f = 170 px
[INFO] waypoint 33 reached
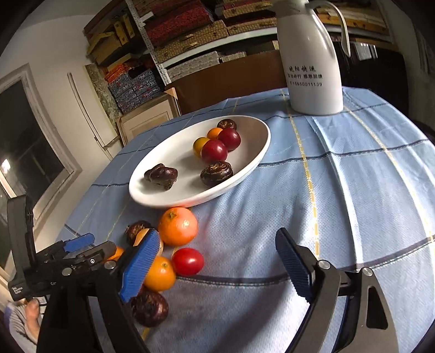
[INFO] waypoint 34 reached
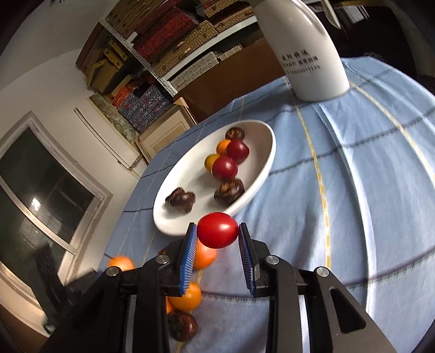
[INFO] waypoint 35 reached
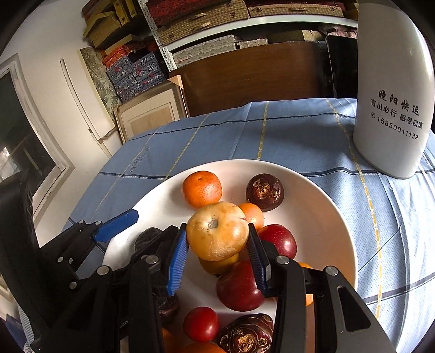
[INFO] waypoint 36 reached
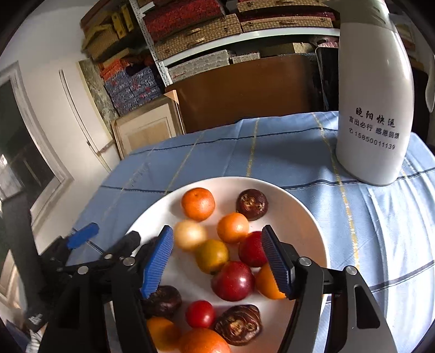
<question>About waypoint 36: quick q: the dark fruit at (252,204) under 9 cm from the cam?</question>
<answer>No</answer>
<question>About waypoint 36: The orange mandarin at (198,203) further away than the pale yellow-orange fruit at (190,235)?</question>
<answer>Yes</answer>
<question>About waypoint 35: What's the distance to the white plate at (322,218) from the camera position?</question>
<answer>About 13.0 cm from the camera.</answer>
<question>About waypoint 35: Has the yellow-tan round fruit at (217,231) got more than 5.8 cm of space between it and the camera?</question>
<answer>Yes</answer>
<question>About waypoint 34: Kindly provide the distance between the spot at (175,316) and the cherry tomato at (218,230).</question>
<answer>approx 13.2 cm</answer>
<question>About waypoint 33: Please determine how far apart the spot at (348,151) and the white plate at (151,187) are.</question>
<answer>Somewhere around 33.1 cm.</answer>
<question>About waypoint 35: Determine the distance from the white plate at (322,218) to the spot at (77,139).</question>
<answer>~140.2 cm</answer>
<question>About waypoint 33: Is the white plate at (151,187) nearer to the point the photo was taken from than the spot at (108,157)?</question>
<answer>Yes</answer>
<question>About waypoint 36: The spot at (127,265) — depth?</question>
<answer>It's about 6.5 cm away.</answer>
